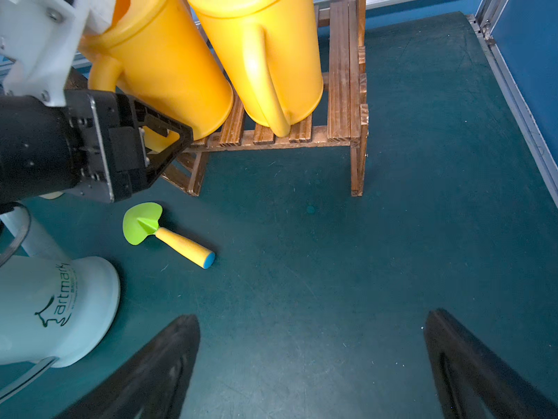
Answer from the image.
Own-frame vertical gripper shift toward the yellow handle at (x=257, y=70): Up.
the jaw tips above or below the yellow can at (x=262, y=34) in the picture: Below.
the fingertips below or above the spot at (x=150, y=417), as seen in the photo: Above.
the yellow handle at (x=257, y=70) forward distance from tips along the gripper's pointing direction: 0.108 metres.
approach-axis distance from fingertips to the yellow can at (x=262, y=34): 0.119 metres.
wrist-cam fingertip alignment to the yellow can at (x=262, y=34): 0.027 metres left / 0.109 metres up.
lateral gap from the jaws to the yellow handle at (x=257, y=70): 0.029 metres left.
